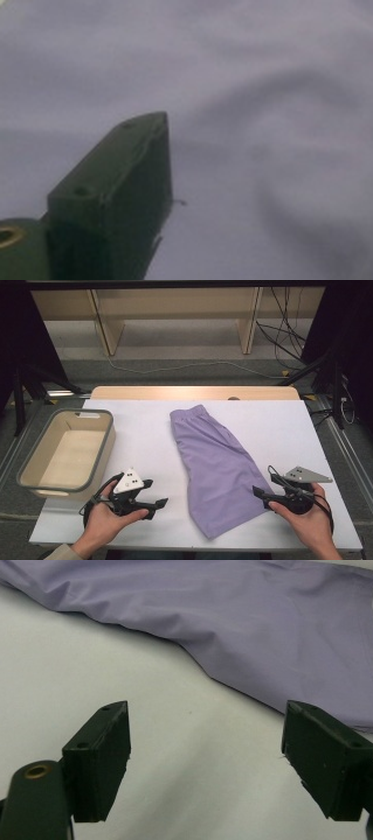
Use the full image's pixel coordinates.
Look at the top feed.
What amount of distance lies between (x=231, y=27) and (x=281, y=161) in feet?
0.257

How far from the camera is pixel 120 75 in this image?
20.9 cm

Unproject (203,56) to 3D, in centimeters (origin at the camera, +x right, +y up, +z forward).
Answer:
(0.8, 3.9, 20.8)

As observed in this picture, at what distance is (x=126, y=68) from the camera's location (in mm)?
211

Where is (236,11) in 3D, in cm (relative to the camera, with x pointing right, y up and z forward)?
(2.5, 6.4, 22.0)

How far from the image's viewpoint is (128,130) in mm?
96

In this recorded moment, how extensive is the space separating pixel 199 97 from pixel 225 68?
20mm

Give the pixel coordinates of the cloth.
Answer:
(248, 50)

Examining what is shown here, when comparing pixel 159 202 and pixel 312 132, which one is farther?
pixel 312 132

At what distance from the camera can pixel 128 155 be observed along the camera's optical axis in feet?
0.275

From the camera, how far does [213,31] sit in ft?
0.709

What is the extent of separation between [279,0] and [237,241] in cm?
12.2

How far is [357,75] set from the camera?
18.2 cm

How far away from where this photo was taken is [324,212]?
15.4cm

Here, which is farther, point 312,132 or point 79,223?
point 312,132

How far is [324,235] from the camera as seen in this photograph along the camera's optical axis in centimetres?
14.9

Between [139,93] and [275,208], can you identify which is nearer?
[275,208]

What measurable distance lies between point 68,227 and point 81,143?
0.123 m
